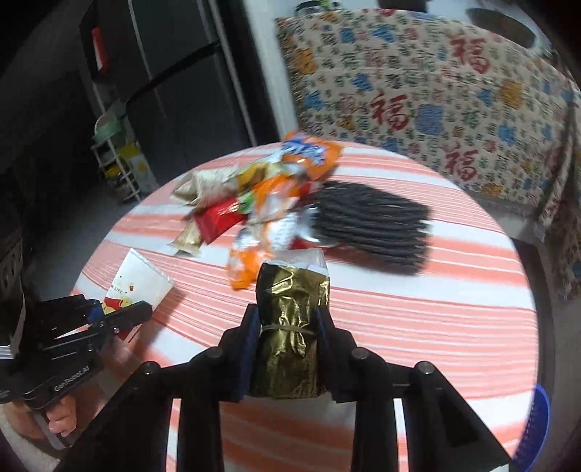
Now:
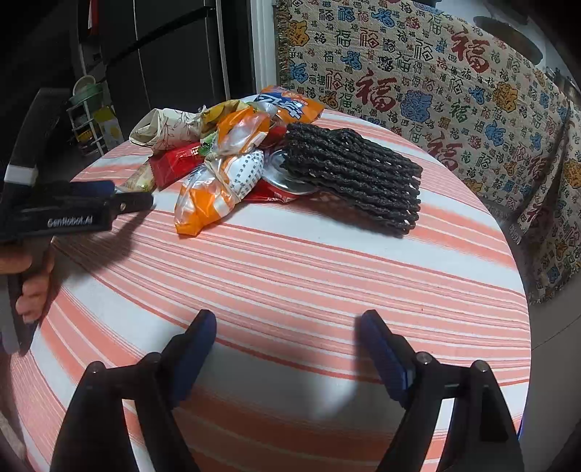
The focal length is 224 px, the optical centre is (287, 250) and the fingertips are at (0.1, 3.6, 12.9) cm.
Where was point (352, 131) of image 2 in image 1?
[368, 187]
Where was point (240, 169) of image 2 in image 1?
[278, 233]
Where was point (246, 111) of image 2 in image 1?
[277, 179]
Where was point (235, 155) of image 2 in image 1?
[273, 221]
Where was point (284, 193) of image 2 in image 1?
[315, 247]
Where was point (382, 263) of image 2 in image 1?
[396, 300]
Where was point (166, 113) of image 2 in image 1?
[203, 176]
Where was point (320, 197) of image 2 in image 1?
[345, 246]
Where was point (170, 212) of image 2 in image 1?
[222, 266]
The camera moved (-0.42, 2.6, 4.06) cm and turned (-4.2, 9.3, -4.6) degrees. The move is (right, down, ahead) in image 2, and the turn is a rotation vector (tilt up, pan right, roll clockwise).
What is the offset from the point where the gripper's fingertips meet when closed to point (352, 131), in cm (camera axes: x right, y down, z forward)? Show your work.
Match in image 1: (368, 187)
Lens distortion: too large to triangulate
Estimated depth ~ 14.5 cm
Right of the camera ~ 4.8 cm
Down from the camera ~ -8.8 cm
Offset = (right, down, depth) - fingertips = (4.8, -8.8, 14.5) - (0.1, 3.6, 12.9) = (4.7, -12.4, 1.6) cm
If I closed now, would that point be between the fingertips? no
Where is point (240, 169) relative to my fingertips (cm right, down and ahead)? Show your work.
Match in image 1: (278, 233)
Lens distortion: too large to triangulate
Estimated depth ~ 15.0 cm
Right of the camera ~ -3.4 cm
Down from the camera ~ -5.8 cm
Offset = (right, down, depth) - fingertips = (-3.4, -5.8, 15.0) - (0.1, 3.6, 12.9) = (-3.5, -9.4, 2.1) cm
If I closed now, would that point be between the fingertips? no
